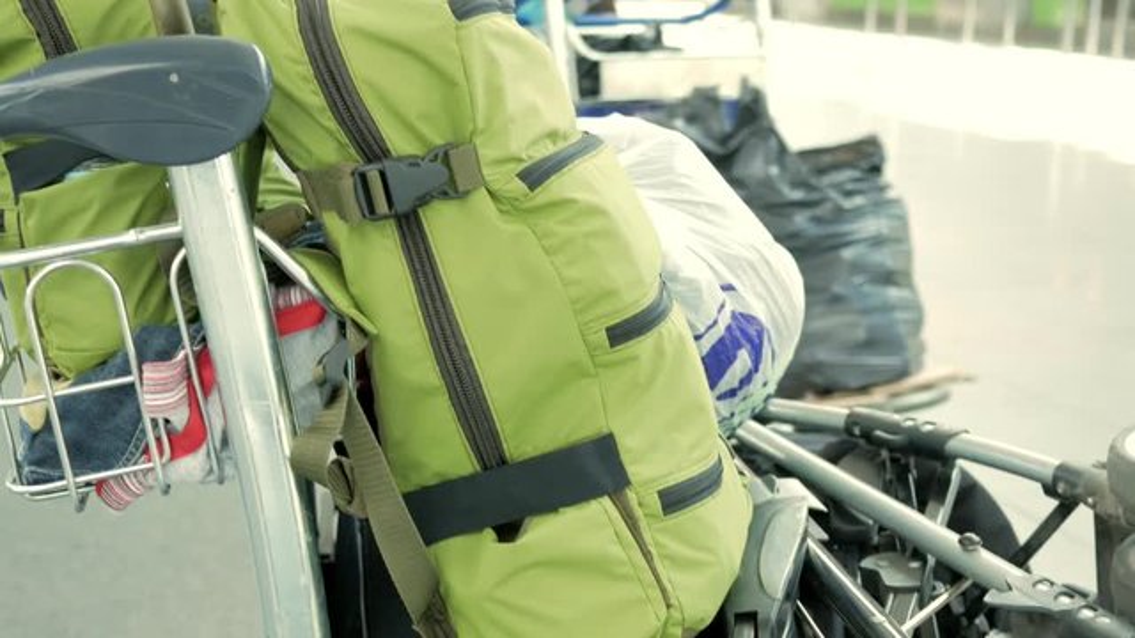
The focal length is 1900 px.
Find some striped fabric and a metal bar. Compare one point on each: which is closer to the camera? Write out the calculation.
Striped fabric: at (190, 410), depth: about 160.8 cm
Metal bar: at (954, 445), depth: about 224.2 cm
Comparison: 160.8 < 224.2
Closer to the camera: striped fabric
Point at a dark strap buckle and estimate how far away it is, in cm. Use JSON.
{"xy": [415, 181], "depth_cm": 158.7}
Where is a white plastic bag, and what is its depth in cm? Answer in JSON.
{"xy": [715, 264], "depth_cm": 208.3}
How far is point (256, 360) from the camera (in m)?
1.558
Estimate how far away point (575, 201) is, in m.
1.652
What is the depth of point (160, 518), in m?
3.158
